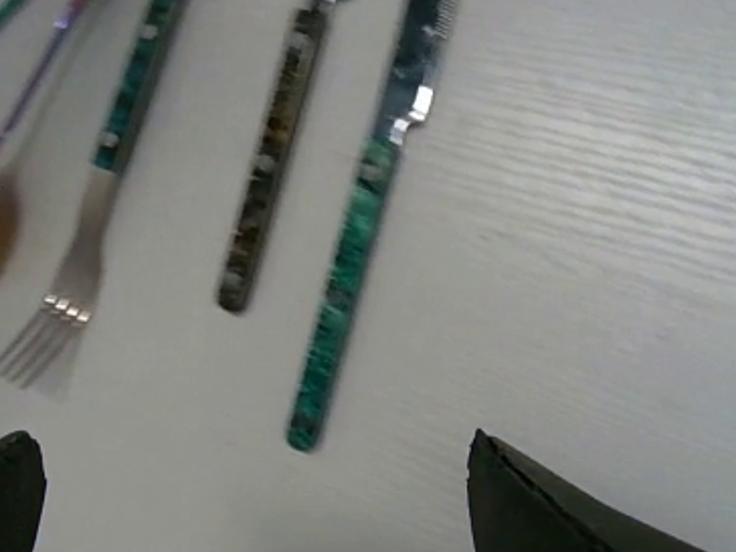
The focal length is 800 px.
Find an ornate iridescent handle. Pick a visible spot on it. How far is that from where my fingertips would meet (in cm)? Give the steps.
Where the fingertips would meet: at (253, 454), depth: about 14.9 cm
Ornate iridescent handle: at (375, 176), depth: about 28.0 cm
Ahead = object depth - fingertip depth = 28.0 - 14.9 = 13.1 cm
Right of the fingertips: about 3.7 cm
Down from the fingertips: about -8.3 cm
Total distance = sqrt(ahead^2 + right^2 + down^2) = sqrt(13.1^2 + 3.7^2 + (-8.3)^2) = 15.9 cm
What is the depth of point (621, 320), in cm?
25.1
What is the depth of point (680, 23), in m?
0.24
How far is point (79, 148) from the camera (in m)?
0.35
